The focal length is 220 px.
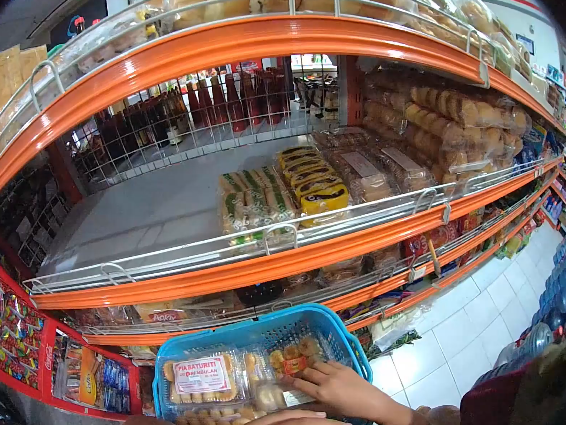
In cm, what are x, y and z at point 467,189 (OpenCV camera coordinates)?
(36.0, -4.7, 31.7)

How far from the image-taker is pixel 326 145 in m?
0.42

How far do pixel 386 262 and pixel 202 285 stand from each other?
0.35m

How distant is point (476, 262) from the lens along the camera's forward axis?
0.88 meters

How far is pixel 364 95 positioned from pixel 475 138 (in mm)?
308

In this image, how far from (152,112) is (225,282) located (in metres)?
0.62

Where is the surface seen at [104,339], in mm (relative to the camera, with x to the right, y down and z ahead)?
(-464, 333, 363)

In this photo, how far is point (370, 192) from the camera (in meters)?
0.30

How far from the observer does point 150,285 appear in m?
0.25

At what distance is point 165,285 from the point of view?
0.843 feet

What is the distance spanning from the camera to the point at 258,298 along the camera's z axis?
0.40 metres

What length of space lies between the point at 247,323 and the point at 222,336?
0.205 ft

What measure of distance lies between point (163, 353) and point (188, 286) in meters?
0.23

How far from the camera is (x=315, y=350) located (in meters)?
0.39

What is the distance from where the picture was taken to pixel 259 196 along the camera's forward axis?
284 millimetres

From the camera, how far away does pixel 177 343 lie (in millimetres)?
355

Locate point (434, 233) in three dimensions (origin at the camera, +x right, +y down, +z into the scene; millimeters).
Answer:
(365, 49, 440)
